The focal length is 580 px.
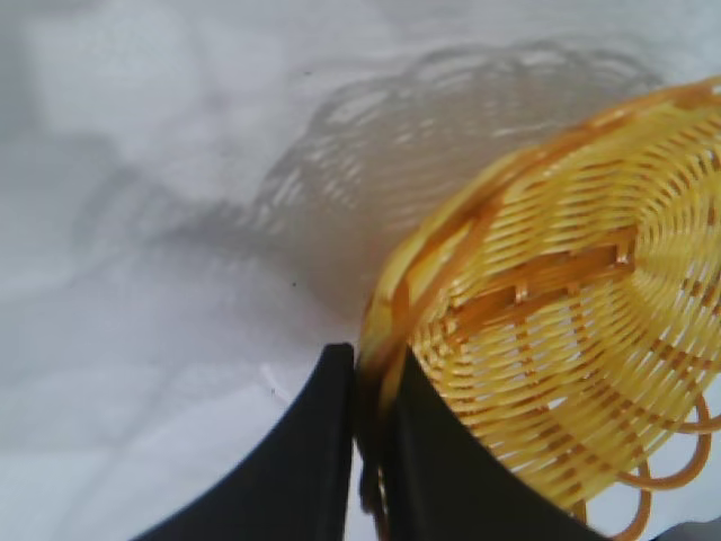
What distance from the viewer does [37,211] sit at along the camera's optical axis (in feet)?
0.417

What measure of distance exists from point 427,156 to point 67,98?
0.093m

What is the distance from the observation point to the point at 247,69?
0.140m

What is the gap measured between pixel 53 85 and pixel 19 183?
0.071ft

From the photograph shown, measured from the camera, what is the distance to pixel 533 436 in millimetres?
192

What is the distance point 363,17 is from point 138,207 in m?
0.074

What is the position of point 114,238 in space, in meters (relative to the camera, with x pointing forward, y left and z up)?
(0.137, 0.059, 0.004)

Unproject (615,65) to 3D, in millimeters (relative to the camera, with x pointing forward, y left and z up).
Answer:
(191, -81, 62)

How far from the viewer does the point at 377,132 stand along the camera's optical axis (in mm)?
161

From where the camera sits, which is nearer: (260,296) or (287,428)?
(287,428)

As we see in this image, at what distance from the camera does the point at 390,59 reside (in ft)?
0.513

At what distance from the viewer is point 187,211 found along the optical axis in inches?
5.65

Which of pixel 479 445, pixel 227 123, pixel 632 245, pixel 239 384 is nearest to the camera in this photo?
pixel 479 445

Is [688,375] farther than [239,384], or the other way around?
[688,375]

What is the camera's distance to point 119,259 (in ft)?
0.456

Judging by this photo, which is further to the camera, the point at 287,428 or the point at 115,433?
the point at 115,433

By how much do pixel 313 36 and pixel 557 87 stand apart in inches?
3.20

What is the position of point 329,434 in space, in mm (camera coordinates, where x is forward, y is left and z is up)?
(85, 6, -26)

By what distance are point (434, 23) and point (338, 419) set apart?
0.113 meters

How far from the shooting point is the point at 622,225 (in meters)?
0.190

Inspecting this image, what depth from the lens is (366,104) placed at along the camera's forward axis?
0.517 feet

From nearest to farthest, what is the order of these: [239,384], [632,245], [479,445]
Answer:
1. [479,445]
2. [239,384]
3. [632,245]
